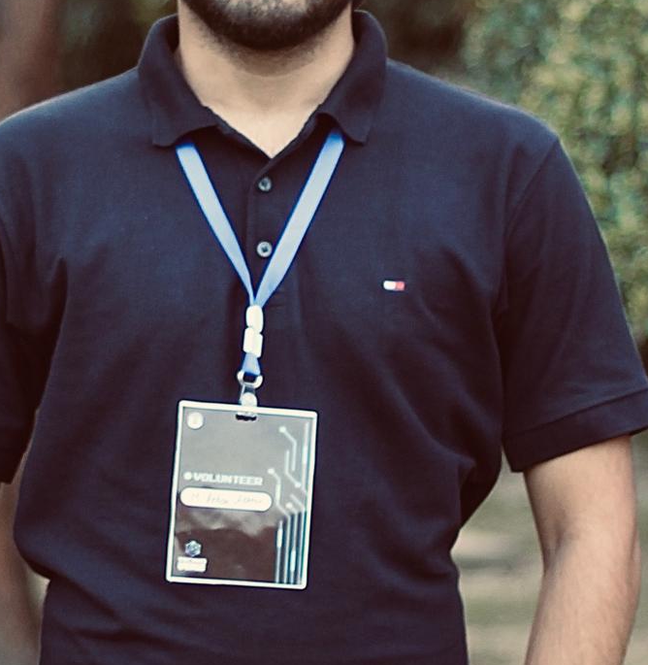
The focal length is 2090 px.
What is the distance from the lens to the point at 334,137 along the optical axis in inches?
109

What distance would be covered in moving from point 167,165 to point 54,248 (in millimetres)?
187

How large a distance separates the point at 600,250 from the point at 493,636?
935 cm

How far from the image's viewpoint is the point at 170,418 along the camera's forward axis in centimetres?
264

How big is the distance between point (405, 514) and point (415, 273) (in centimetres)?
30

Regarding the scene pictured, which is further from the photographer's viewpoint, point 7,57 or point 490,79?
point 490,79

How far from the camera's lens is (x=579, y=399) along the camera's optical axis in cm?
275

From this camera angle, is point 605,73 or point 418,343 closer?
point 418,343

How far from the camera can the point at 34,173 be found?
9.03 feet

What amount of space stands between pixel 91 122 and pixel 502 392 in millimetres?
659

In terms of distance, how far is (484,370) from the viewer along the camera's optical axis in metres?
2.73

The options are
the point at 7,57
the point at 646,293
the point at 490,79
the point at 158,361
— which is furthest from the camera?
the point at 490,79

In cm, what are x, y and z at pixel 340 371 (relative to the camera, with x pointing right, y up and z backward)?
(2, -5, -265)

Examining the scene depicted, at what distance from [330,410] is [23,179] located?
52 cm

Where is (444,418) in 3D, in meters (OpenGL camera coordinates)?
(0.15, -0.11, -2.70)

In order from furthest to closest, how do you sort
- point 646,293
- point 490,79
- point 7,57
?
point 490,79, point 7,57, point 646,293

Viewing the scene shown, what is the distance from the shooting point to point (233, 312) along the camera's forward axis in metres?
2.64

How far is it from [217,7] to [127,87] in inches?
7.7

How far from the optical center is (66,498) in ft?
8.85

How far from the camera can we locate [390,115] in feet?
9.20

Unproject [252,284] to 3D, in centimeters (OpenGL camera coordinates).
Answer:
(-9, 6, -265)

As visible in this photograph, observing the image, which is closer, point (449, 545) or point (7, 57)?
point (449, 545)

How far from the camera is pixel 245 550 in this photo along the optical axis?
2.59 meters
